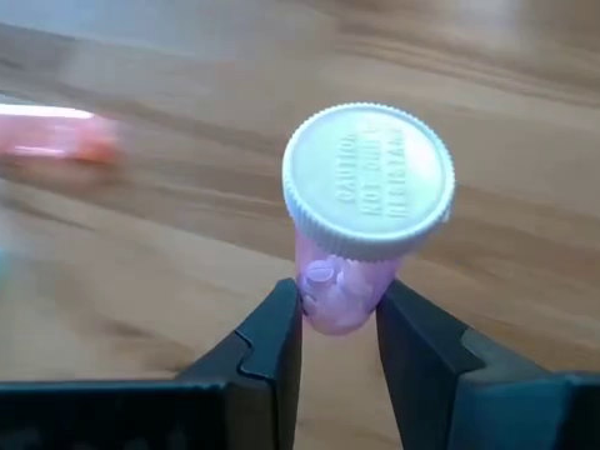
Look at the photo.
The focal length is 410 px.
**How distant is the point at column 599, row 70 from the pink bottle seen at column 351, row 219 in centimetres? A rough figure will do. Write numbers in words.**
nineteen centimetres

**Quick check: how far is the point at column 225, row 329 from the point at column 0, row 39 in centimetres? A rough figure will do. Write numbers in words.**
twenty-two centimetres

**I want to know how far the pink bottle seen at column 351, row 219 is from the camera. [centimetres] A rough figure will do. Write numbers in words.**
six centimetres

**Could you estimate how far the point at column 158, row 139 is from the camera in centimetres? A rough figure will do. Write numbers in words.**
twenty centimetres

**Is the point at column 0, row 39 nearer than 40 centimetres to the camera or not?**
yes

**Between the point at column 183, row 100 and the point at column 226, row 351, which is at greater depth?**
the point at column 183, row 100

**what depth is the point at column 599, row 70 at
[centimetres] A rough figure will do. Write numbers in words.**
eighteen centimetres

